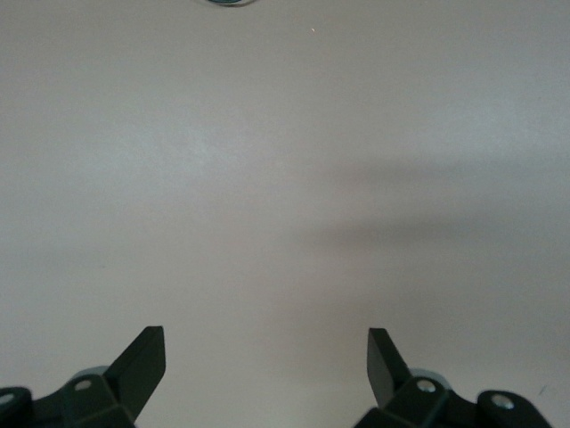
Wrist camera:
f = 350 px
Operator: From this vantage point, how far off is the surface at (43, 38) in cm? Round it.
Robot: 53cm
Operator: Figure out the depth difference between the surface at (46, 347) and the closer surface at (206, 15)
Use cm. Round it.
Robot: 9cm
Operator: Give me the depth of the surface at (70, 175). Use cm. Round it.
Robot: 56cm
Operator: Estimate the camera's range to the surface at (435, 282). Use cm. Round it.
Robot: 56cm
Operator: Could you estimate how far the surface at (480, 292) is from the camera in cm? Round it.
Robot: 56cm
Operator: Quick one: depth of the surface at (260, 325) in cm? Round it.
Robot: 59cm
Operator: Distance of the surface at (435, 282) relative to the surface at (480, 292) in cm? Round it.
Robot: 8cm
